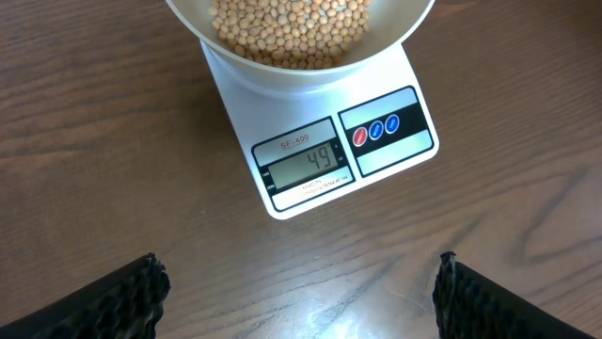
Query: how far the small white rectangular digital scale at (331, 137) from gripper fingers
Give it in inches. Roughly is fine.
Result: 6
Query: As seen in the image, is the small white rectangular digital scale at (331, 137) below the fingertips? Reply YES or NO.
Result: NO
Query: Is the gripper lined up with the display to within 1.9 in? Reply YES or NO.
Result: YES
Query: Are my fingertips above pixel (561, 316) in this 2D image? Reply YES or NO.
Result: YES
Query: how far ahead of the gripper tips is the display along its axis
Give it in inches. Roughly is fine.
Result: 6
